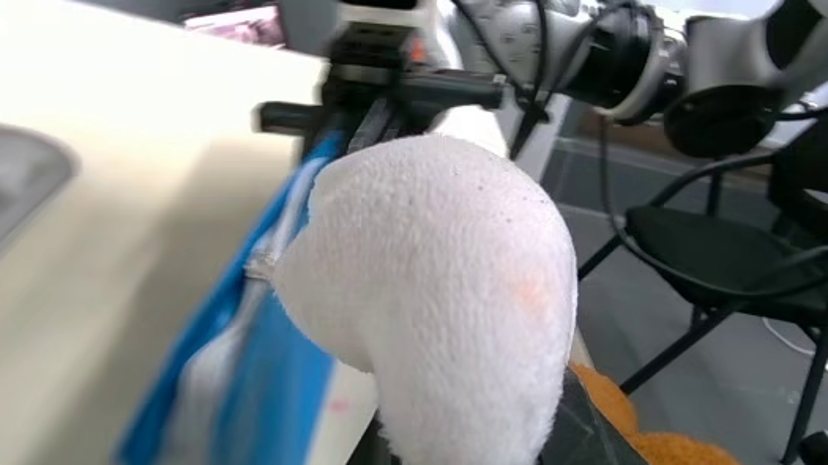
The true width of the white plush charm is 28 millimeters.
